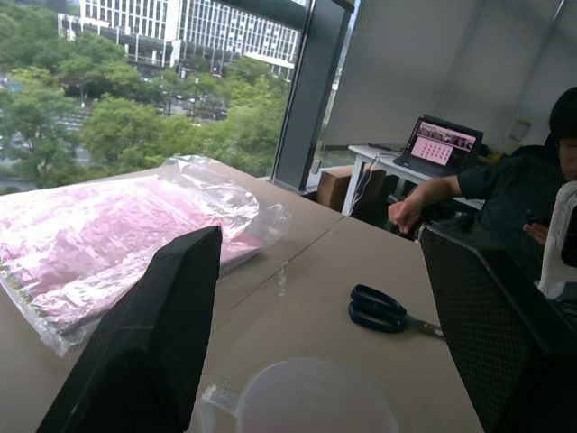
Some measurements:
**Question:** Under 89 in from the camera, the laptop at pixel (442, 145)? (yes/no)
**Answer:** Yes

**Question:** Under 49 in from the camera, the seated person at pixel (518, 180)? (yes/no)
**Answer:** Yes

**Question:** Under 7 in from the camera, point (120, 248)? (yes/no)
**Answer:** No

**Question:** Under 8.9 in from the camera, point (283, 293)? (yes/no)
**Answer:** No

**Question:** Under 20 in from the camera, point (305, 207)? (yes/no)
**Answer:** No

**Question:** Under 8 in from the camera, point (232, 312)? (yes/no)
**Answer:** No

